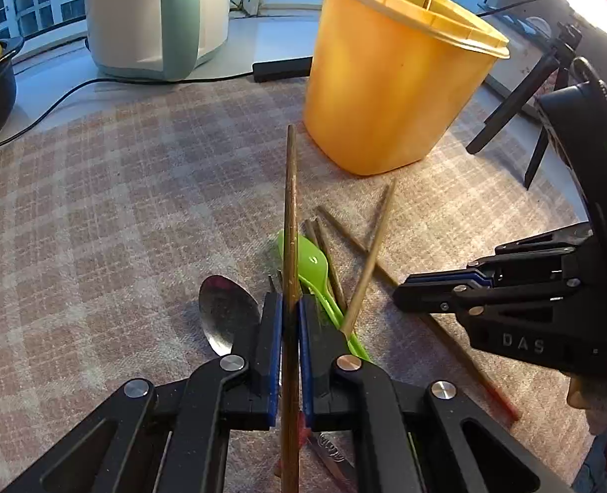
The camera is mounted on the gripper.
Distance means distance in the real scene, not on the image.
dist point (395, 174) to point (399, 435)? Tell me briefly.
Close to 22.9cm.
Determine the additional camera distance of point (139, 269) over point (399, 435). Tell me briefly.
Approximately 10.7cm.
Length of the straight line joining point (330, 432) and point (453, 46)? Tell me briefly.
roughly 22.0cm
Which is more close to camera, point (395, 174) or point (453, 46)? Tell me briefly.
Point (453, 46) is closer to the camera.
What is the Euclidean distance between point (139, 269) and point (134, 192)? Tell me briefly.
Close to 5.9cm.
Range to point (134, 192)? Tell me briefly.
18.6cm or so.
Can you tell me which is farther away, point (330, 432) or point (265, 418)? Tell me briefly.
Probably point (330, 432).
